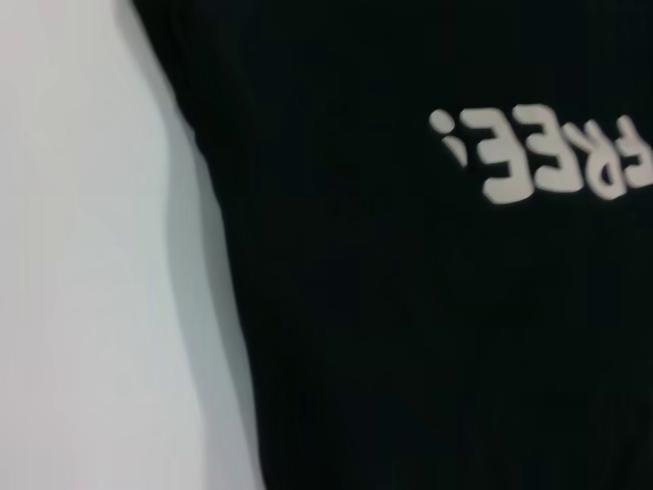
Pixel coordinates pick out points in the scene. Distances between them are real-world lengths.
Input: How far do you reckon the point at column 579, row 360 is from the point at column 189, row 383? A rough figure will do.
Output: 18 cm
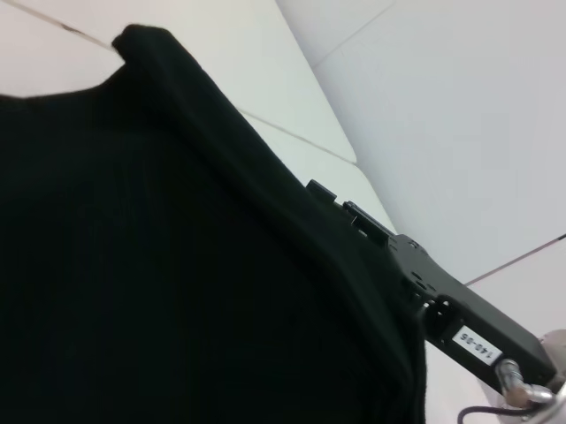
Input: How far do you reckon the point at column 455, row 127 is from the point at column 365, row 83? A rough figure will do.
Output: 13 cm
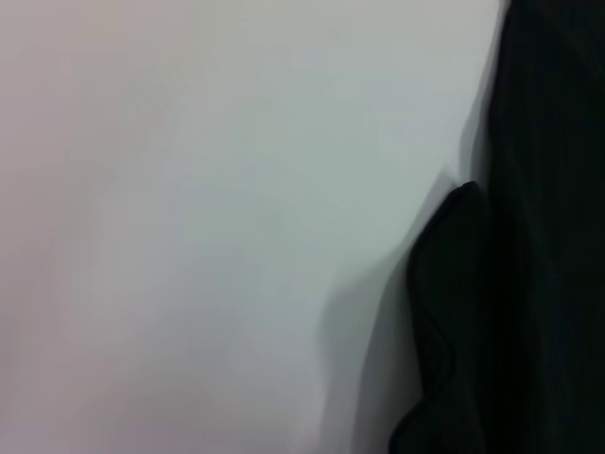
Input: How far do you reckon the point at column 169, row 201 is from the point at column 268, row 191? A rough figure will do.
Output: 4 cm
